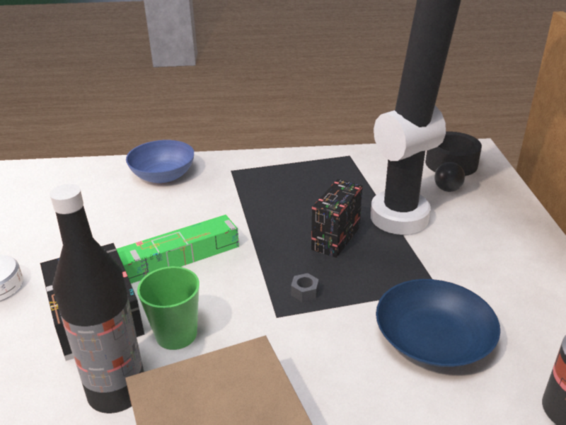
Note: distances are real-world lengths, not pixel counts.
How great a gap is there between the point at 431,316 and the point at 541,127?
61.6 centimetres

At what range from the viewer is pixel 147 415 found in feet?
2.126

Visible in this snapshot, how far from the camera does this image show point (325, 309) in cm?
88.5

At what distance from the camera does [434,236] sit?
3.377 feet

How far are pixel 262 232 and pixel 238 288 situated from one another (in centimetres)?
15.0

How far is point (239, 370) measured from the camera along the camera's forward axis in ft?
2.288

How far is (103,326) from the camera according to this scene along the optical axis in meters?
0.660

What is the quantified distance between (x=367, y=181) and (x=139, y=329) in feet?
1.820

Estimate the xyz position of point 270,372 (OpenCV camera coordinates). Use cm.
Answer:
(-1.4, 18.7, 69.4)

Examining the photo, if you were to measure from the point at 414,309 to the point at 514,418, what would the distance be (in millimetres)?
205

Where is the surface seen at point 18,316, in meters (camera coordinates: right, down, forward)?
(-0.392, 0.155, 0.882)

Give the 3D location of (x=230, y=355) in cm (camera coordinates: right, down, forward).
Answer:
(-6.3, 17.2, 71.8)

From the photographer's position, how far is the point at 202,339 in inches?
33.01

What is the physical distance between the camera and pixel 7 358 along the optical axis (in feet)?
2.673

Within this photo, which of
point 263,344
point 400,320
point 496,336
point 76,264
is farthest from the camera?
point 400,320

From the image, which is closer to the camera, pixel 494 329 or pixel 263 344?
pixel 263 344

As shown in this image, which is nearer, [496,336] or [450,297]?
[496,336]

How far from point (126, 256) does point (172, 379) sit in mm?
298

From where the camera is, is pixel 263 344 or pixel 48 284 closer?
pixel 263 344

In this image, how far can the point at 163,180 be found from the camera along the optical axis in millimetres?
1162

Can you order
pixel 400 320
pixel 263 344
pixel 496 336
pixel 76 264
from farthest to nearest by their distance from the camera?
1. pixel 400 320
2. pixel 496 336
3. pixel 263 344
4. pixel 76 264

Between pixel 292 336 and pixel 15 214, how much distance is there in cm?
59.9

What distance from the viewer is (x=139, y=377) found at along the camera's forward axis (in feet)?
2.267
